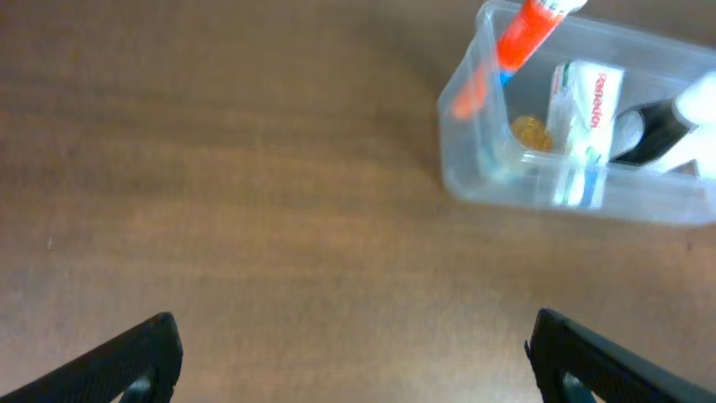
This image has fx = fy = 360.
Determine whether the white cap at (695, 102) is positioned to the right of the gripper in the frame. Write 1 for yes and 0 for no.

1

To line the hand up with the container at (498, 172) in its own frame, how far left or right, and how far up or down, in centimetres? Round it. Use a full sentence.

The sideways and vertical offset from the gripper's axis to the container at (498, 172) is 10 centimetres to the right and 2 centimetres down.

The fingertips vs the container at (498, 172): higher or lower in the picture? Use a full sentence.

The fingertips are lower in the picture.

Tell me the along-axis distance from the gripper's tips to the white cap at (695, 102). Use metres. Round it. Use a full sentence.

The approach-axis offset between the TCP and the white cap at (695, 102) is 0.21 metres.

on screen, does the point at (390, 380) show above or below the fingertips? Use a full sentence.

In the camera image, the point at (390, 380) is below the fingertips.

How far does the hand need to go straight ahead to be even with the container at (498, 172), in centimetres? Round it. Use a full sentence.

Along where the gripper points, the separation between its tips and the container at (498, 172) is 17 centimetres.

